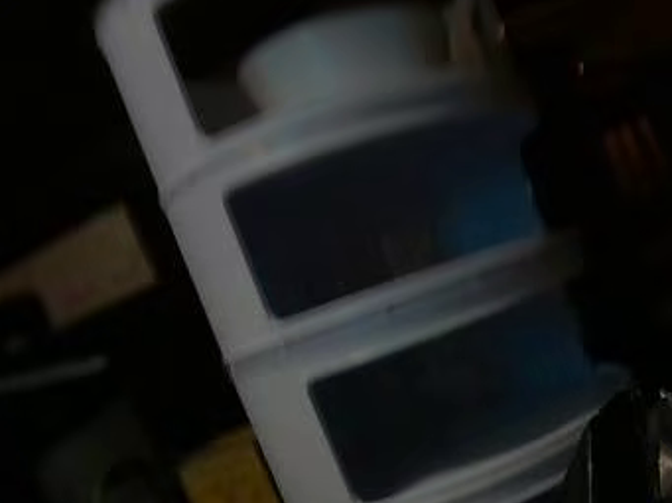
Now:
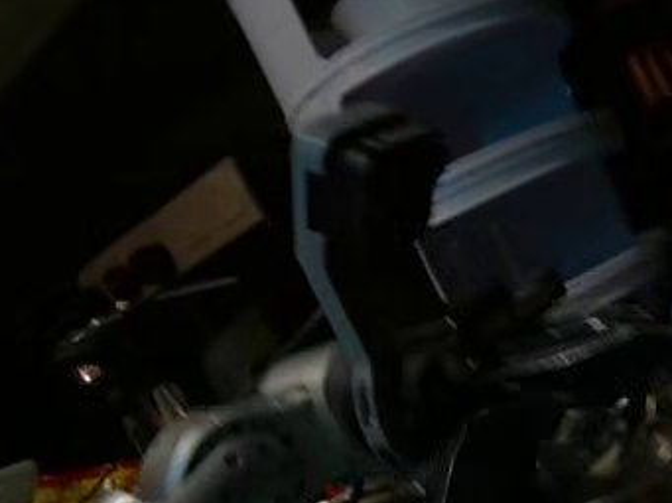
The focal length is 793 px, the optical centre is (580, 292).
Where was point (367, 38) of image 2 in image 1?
[274, 114]
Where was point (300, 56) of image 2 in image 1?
[179, 127]
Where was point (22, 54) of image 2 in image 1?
out of view
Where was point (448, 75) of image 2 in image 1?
[373, 175]
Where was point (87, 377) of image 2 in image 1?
out of view
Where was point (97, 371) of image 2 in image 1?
out of view
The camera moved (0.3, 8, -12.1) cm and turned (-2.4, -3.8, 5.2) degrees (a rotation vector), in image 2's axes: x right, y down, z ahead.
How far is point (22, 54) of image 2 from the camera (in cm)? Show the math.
In image 1: out of view, so can't triangulate
Depth ≈ 99.7 cm
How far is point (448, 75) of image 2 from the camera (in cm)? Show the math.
In image 1: (373, 175)
Lens distortion: small
Without the rotation = (373, 175) rotated by (2.4, 3.8, -5.2) degrees = (416, 160)
Disparity in y = 160 - 75 = 85 px
Pixels from centre = 160 - 292 = -132 px
Depth = (focal length × move down - pixels from centre × move ahead) / disparity = (793 × 8 - (-132) × (-12.1)) / 85 = (6344 - 1597.2) / 85 = 4746.8 / 85 = 55.8 cm
